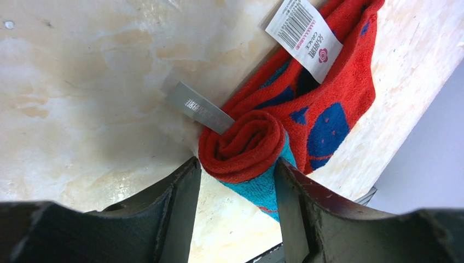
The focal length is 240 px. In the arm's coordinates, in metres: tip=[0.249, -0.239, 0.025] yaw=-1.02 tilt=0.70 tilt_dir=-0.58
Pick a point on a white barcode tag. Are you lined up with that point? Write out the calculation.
White barcode tag: pixel (299, 28)
Spot straight below the gripper: (235, 162)
Error right in the picture: about 0.051 m
Error up in the picture: about 0.072 m
Picture right, in the arm's axes = (cos(yaw), sin(yaw)) = (cos(-1.02), sin(-1.02)) = (0.523, -0.852)
Picture up, in the arm's axes = (-sin(yaw), cos(yaw)) = (0.852, 0.523)
Move = error right * picture right + error up * picture up = 0.051 * (0.523, -0.852) + 0.072 * (0.852, 0.523) = (0.088, -0.006) m
New position = tip + move = (0.249, -0.239) + (0.088, -0.006) = (0.337, -0.245) m
Distance to move = sqrt(0.088^2 + (-0.006)^2) = 0.088 m
Lined up (within 0.02 m)? 0.088 >= 0.02, so no
